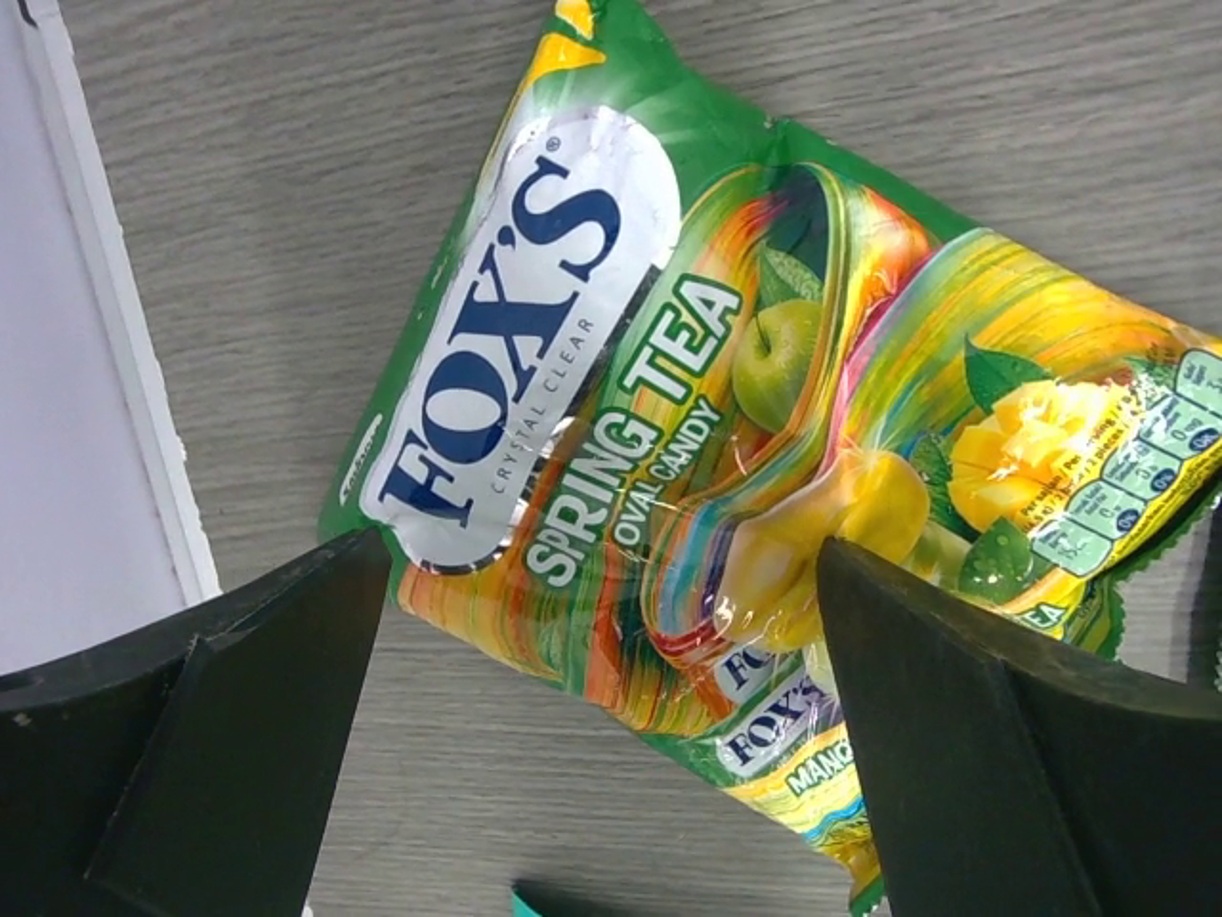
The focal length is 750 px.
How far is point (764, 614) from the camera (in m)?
0.13
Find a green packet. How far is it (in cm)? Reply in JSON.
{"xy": [701, 348], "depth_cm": 12.6}
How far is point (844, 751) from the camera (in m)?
0.14
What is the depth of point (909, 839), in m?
0.10
